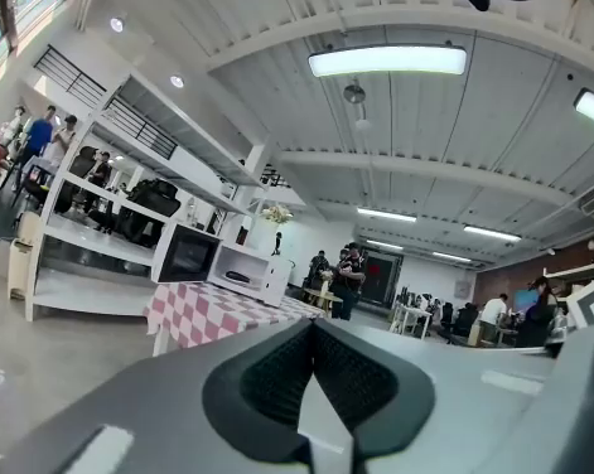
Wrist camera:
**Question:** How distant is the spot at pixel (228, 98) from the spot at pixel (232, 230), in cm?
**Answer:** 180.3 centimeters.

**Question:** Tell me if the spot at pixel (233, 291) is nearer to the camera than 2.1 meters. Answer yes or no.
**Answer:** Yes.

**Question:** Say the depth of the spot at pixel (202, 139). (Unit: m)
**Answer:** 1.636 meters.

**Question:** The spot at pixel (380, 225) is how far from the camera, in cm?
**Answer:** 491.3 centimeters.

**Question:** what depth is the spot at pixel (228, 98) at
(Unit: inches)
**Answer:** 83.4 inches.

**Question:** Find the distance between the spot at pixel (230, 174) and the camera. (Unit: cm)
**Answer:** 236.7 centimeters.

